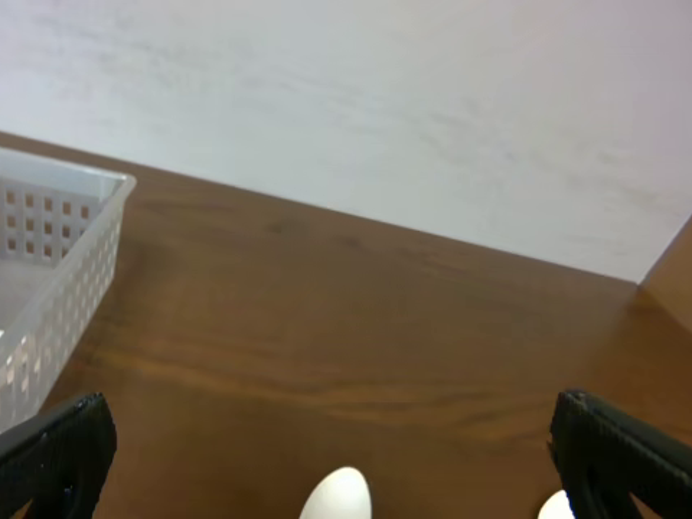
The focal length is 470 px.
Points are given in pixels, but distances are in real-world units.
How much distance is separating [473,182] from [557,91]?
0.143 meters

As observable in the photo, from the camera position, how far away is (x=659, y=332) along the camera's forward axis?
599 millimetres

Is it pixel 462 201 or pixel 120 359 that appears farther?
pixel 462 201

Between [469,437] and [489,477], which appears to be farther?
[469,437]

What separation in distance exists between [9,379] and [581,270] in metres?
0.709

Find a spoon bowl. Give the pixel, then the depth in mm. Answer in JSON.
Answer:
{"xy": [338, 495], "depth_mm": 274}

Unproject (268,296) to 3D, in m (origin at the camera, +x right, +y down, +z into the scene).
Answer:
(-0.071, 0.034, 0.425)

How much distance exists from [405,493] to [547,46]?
50.8 cm

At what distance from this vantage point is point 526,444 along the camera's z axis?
36.1 centimetres

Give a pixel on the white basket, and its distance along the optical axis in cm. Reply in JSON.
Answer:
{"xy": [69, 274], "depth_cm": 24.8}

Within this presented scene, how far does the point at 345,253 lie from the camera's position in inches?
21.26

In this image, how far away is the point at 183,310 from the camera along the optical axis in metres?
0.376

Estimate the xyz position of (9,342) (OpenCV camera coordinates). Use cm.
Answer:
(-14.4, 3.5, 19.2)

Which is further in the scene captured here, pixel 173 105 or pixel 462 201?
pixel 462 201

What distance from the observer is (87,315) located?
0.321 metres

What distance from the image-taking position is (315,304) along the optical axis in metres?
0.436

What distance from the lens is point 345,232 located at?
23.03 inches

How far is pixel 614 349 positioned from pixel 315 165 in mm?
409

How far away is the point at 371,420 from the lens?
0.335 metres
